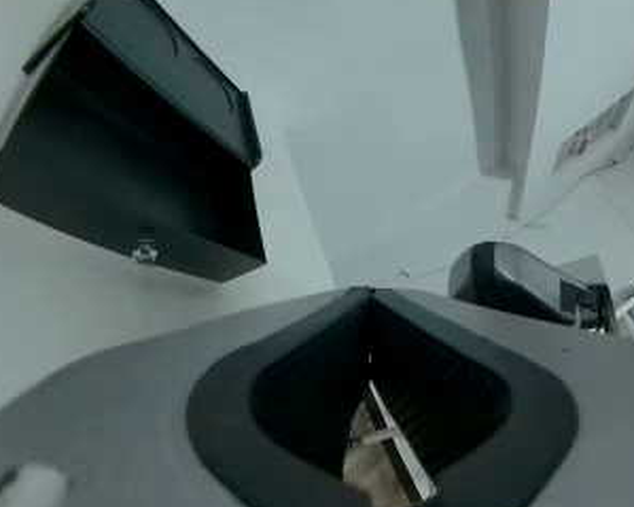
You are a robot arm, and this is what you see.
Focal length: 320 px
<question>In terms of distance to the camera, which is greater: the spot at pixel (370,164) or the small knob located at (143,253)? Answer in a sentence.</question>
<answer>Checking the spot at pixel (370,164) against the small knob located at (143,253), the farther from the camera turns out to be the spot at pixel (370,164).</answer>
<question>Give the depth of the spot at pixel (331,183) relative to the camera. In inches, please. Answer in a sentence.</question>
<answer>The z-distance from the camera to the spot at pixel (331,183) is 42.2 inches.</answer>
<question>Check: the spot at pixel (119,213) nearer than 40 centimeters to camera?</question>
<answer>Yep.</answer>
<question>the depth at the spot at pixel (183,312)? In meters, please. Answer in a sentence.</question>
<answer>The camera sees the spot at pixel (183,312) at a depth of 0.284 meters.</answer>
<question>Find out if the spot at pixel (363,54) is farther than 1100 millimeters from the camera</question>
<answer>Nope.</answer>
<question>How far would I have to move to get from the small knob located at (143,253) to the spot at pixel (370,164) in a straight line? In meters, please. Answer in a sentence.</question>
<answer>As the crow flies, the small knob located at (143,253) to the spot at pixel (370,164) is 0.907 meters.</answer>
